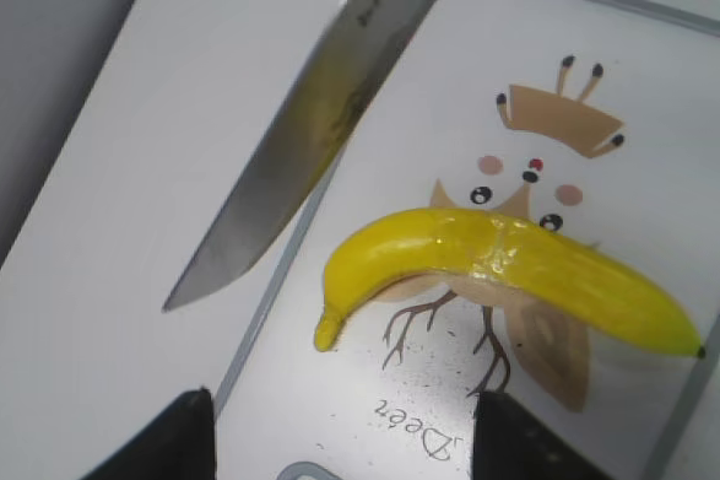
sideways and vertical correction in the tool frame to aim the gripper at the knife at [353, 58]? right: 1.0cm and up: 6.9cm
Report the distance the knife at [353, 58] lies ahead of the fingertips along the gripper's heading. 27.5cm
